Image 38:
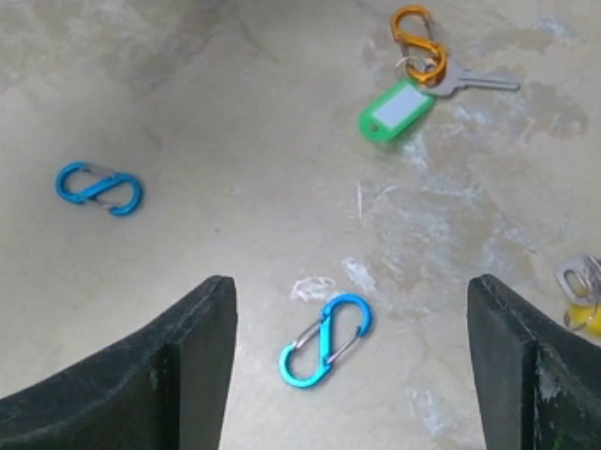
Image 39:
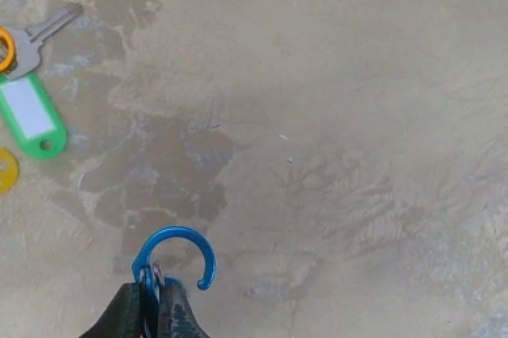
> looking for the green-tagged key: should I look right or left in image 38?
right
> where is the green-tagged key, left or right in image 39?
left
